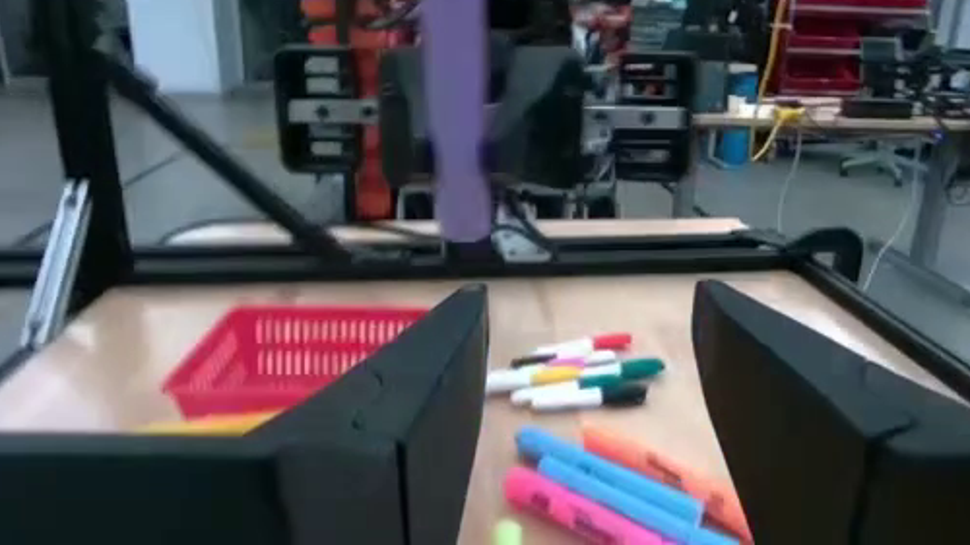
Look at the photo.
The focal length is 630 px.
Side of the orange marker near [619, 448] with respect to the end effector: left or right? Right
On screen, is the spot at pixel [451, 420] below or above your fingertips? Below
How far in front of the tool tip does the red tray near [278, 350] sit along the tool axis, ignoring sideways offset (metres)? Approx. 0.302 metres
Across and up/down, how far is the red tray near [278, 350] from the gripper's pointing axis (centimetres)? Left: 19.7 centimetres, then down: 21.4 centimetres
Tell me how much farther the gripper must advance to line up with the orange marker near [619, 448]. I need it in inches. Approx. 8.5 inches
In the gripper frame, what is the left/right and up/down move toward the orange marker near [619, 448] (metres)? Right: 0.047 metres, then down: 0.228 metres
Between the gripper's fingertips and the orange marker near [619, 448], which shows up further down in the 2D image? The orange marker near [619, 448]
